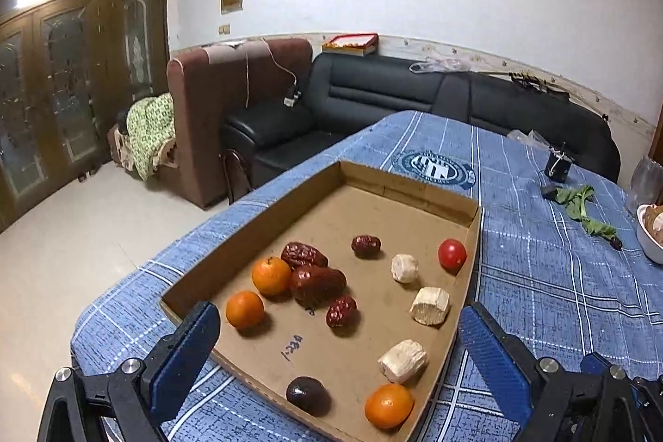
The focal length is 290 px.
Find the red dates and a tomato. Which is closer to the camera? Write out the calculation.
Red dates: at (319, 283), depth ≈ 23.0 cm
Tomato: at (451, 254), depth ≈ 27.2 cm
Comparison: 23.0 < 27.2
Closer: red dates
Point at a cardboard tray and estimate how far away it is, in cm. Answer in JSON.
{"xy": [258, 227], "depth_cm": 28.7}
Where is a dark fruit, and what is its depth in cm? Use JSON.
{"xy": [308, 394], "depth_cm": 16.1}
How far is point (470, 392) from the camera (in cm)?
17.6
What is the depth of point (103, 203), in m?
1.67
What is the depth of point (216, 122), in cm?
138.4
